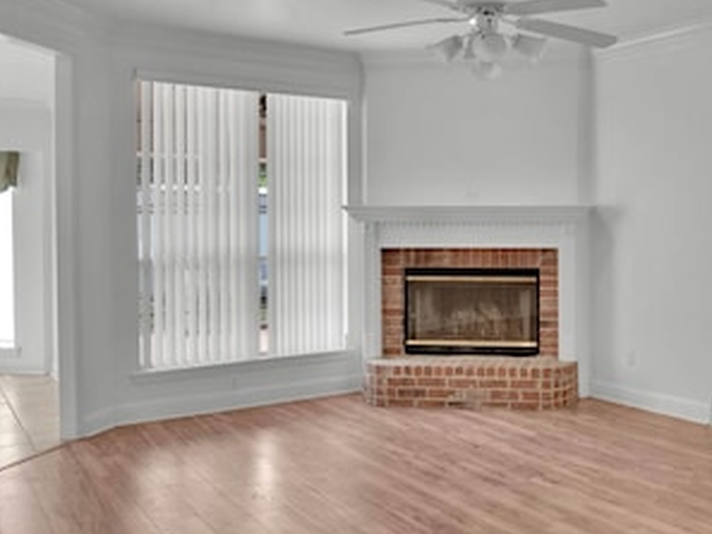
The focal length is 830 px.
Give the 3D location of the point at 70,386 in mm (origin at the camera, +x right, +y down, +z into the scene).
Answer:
(-1790, 763, 5801)

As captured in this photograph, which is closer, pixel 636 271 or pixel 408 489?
pixel 408 489

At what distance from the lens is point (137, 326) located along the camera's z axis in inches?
243

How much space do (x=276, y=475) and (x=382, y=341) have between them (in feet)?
7.30

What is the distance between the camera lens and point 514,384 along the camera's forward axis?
6161 mm

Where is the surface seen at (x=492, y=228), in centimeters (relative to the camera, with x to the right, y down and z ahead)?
(109, -30, 648)

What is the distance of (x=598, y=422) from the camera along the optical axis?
558 centimetres

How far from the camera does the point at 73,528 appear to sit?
413 cm

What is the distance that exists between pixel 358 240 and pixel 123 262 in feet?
5.92

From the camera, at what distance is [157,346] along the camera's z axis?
631 centimetres

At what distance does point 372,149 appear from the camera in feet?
22.3

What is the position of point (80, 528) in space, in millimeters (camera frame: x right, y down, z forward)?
(-1219, 1184, 4119)

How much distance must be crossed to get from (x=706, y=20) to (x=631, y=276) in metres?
1.93

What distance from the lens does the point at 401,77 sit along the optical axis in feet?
22.0

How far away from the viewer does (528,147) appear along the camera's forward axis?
6450 millimetres

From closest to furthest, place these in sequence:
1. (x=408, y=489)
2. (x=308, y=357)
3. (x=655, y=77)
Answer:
1. (x=408, y=489)
2. (x=655, y=77)
3. (x=308, y=357)

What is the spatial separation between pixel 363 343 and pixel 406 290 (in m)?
0.57

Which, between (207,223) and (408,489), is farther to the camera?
(207,223)

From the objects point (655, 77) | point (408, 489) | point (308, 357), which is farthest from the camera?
point (308, 357)

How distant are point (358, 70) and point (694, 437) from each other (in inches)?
152

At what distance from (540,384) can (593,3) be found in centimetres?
358

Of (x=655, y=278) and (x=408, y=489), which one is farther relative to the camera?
(x=655, y=278)

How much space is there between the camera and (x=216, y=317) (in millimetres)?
6495
